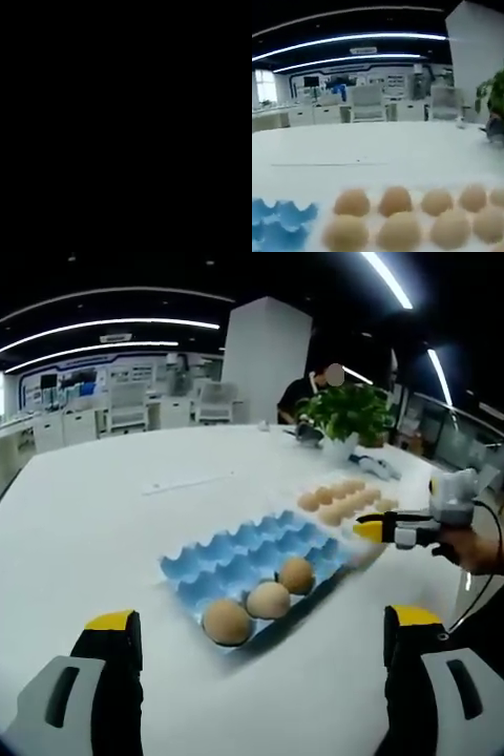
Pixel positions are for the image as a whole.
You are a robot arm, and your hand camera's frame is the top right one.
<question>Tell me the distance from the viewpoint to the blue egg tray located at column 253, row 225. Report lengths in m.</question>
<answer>approximately 0.159 meters</answer>
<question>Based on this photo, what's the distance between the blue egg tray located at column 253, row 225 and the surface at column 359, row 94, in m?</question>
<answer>approximately 2.392 meters</answer>
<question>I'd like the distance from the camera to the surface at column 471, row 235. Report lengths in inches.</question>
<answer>approximately 5.9 inches</answer>
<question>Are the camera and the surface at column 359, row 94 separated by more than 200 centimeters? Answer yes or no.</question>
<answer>yes</answer>
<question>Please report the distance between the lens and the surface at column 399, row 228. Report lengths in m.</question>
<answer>approximately 0.155 meters</answer>
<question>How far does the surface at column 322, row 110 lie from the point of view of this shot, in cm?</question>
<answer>approximately 255.1 centimeters</answer>
